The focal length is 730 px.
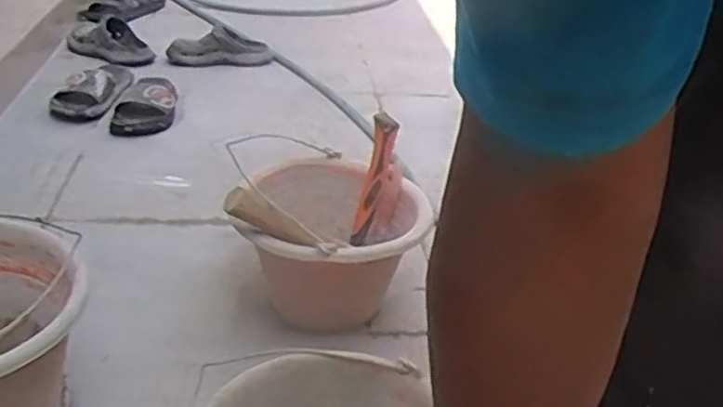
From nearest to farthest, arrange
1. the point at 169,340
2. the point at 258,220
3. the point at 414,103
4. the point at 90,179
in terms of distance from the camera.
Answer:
the point at 258,220
the point at 169,340
the point at 90,179
the point at 414,103

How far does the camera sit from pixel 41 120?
4.561 ft

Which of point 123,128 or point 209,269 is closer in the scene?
point 209,269

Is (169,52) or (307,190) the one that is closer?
(307,190)

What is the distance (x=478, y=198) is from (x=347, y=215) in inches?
30.05

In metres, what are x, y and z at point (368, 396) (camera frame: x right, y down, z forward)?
(0.007, 0.186, 0.704)

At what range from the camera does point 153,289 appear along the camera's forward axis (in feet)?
3.31

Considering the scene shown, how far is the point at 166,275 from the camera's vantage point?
3.407ft

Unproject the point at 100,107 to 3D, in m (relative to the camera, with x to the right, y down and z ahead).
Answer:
(-0.531, -0.196, 1.486)

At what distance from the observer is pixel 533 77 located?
0.23 m

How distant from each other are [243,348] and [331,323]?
124 millimetres

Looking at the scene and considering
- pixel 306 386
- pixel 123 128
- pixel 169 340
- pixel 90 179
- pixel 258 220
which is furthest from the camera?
pixel 123 128

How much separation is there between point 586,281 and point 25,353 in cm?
50.6

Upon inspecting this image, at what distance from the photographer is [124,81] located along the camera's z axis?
1611 mm

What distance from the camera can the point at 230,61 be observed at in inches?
68.56

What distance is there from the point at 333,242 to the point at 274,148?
229 millimetres

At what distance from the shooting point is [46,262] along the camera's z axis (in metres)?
0.80

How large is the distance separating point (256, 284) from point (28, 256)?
1.047 ft

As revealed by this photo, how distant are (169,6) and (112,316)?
140.8 centimetres

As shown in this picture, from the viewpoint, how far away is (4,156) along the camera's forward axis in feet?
4.14

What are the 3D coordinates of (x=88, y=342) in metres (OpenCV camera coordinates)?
(-0.337, 0.172, 0.902)

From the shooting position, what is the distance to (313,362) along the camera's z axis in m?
0.70

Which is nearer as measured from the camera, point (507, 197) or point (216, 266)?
point (507, 197)
